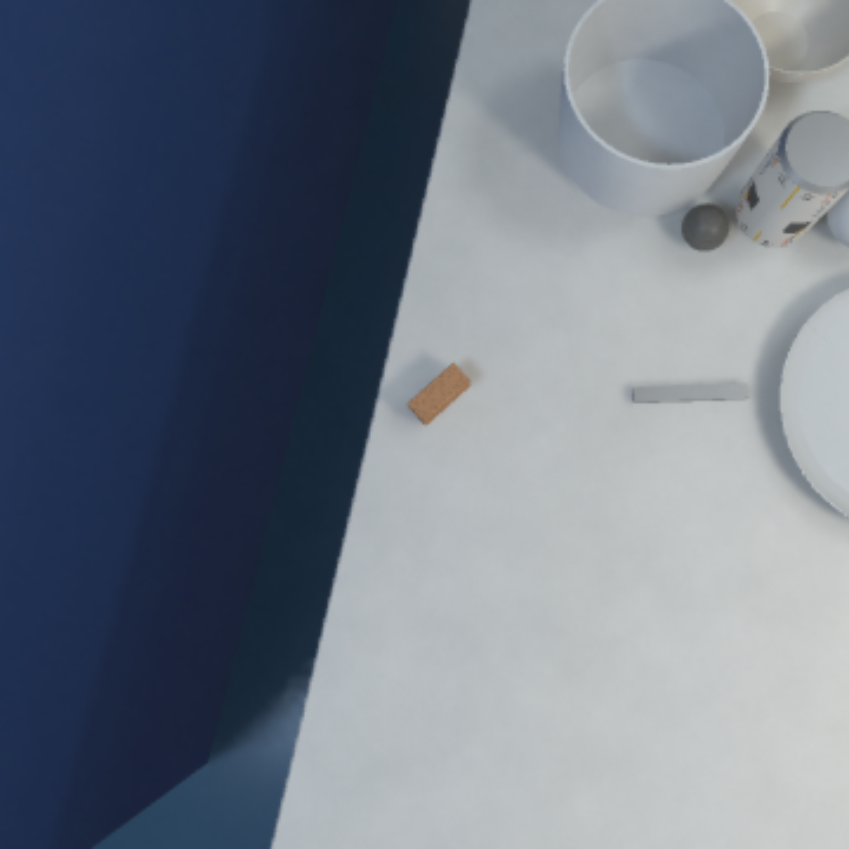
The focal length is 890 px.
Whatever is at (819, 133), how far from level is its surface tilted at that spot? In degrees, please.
~0 degrees
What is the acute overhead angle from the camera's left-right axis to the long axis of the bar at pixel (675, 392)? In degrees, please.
~2 degrees
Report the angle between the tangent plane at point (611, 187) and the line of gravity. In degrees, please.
~3 degrees
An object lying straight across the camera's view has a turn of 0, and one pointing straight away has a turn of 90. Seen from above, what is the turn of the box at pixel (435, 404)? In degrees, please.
~42 degrees
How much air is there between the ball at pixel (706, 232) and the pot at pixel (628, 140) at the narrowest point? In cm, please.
~0.8cm
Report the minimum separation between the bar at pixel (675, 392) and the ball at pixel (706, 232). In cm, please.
~11.4cm
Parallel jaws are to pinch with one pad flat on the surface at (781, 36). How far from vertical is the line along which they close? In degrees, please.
~0 degrees
